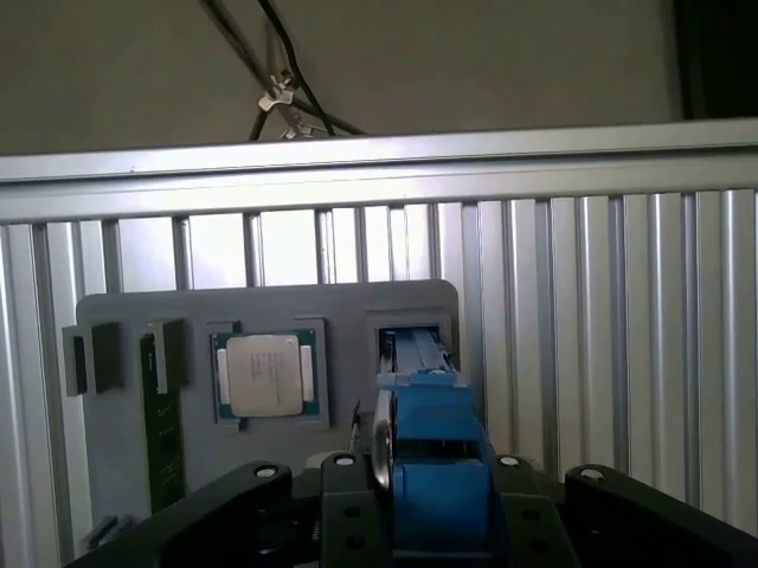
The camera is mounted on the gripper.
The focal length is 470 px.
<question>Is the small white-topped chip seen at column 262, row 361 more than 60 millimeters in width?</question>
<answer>no</answer>
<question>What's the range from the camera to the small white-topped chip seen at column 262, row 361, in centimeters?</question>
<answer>23.5 centimeters</answer>
